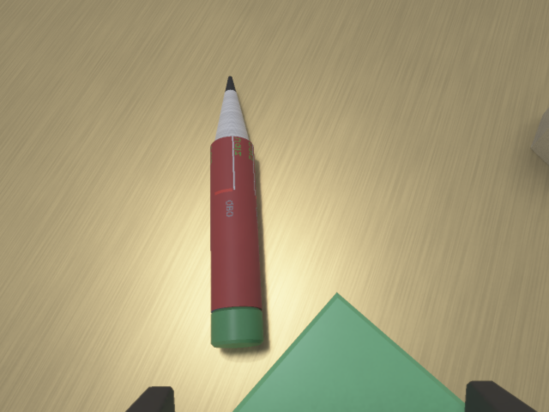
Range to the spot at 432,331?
15 cm

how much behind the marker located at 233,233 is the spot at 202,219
2 cm

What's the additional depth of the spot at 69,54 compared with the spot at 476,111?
4 cm

